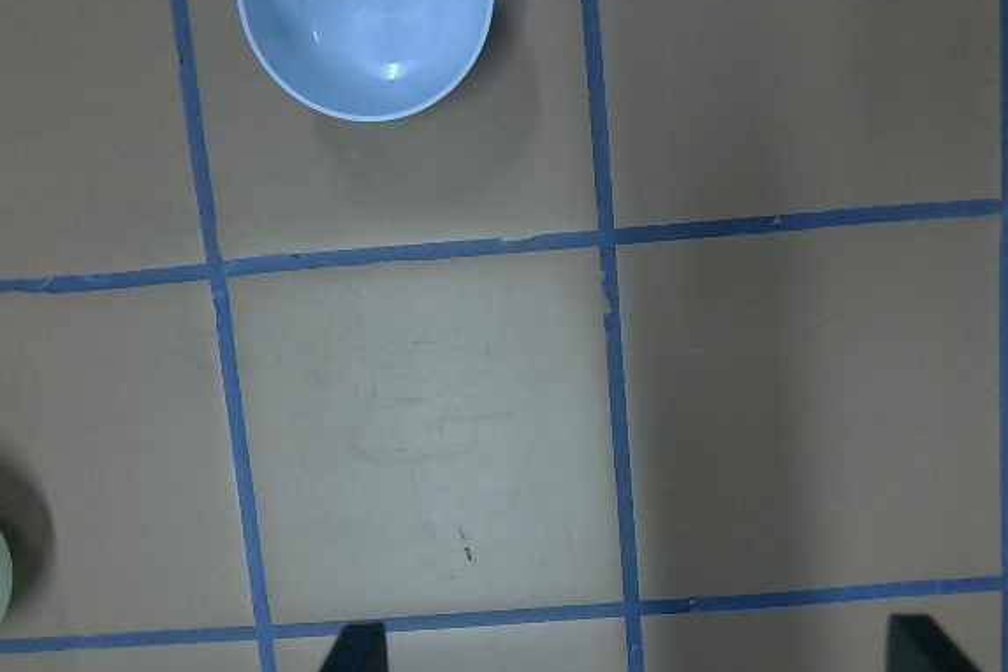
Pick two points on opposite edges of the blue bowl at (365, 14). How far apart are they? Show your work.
True size ≈ 13.1 cm
Opposite edges: (241, 20), (489, 20)
Apparent size = 489 − 241 = 248 px
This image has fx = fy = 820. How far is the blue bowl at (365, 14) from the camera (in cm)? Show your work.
Depth = focal length × true size / apparent size = 820 × 13.1 / 248 = 43.3 cm
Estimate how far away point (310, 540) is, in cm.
52.6
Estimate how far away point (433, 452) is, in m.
0.516
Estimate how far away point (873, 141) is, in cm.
48.3
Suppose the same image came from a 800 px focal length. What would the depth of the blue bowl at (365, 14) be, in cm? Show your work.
Depth = focal length × true size / apparent size = 800 × 13.1 / 248 = 42.3 cm
